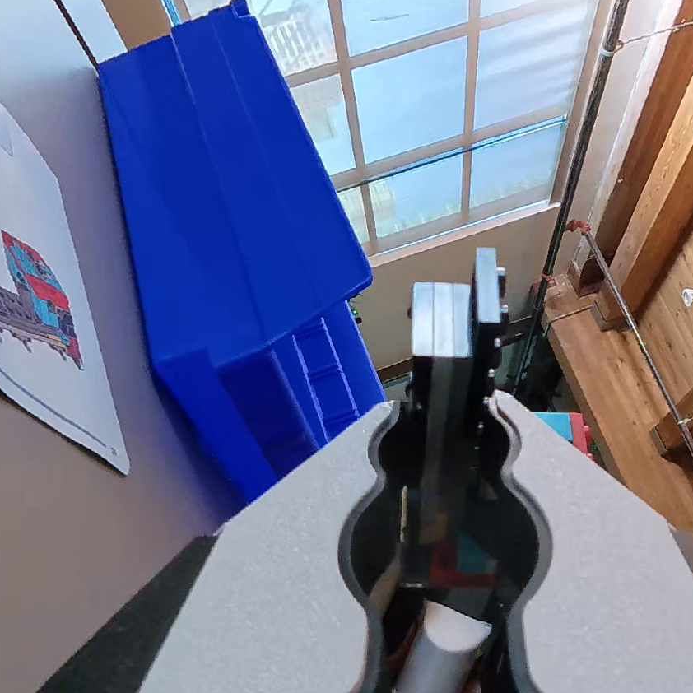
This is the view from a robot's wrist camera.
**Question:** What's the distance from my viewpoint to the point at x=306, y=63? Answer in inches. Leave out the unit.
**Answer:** 141.0

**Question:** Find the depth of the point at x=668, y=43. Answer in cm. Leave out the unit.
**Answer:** 369.3

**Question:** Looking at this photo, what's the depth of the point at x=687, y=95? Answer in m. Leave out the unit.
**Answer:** 3.662

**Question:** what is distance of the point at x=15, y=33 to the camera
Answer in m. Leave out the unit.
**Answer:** 0.328

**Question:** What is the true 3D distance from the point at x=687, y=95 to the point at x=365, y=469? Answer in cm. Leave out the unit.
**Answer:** 423.7

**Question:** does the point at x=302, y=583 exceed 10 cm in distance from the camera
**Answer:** nope

